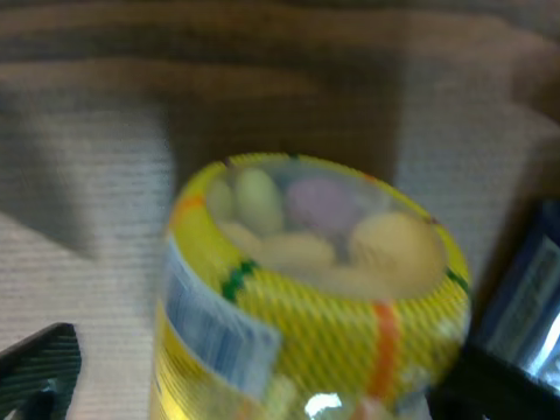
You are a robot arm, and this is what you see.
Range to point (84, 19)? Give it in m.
Roughly 0.077 metres from the viewpoint.
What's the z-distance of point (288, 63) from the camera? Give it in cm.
That's 8.5 centimetres.
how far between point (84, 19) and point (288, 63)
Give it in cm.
roughly 4.5 centimetres
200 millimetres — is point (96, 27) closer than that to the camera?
yes
